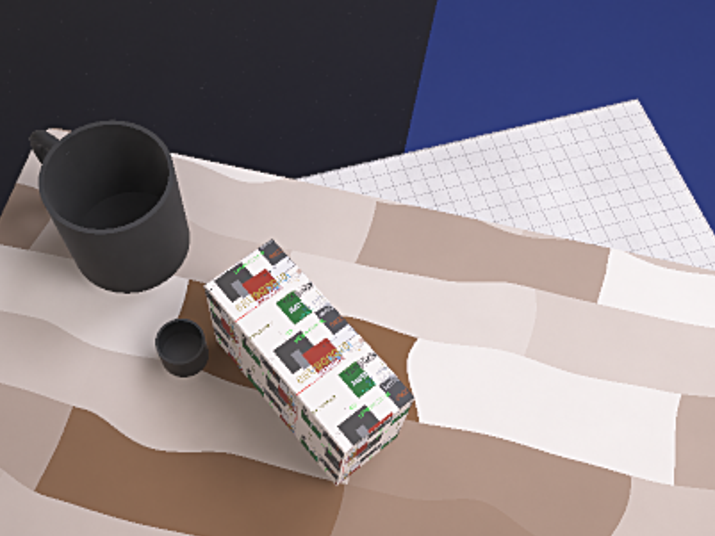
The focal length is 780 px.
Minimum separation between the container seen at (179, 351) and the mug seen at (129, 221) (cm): 4 centimeters
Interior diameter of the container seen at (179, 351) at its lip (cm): 3 centimeters
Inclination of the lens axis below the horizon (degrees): 62 deg
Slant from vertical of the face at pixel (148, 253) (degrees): 0 deg
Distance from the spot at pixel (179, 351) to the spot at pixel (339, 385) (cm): 13 centimeters
